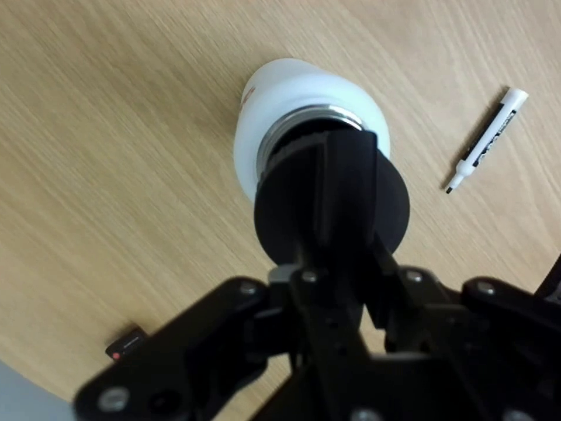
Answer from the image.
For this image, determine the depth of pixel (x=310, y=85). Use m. 0.226 metres
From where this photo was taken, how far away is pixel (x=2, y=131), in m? 0.424 metres
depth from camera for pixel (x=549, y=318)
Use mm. 111 millimetres
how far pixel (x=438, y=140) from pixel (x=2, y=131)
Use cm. 44.8 centimetres
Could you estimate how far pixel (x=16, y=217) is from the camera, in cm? 46.2 centimetres
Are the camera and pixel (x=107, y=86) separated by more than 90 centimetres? no
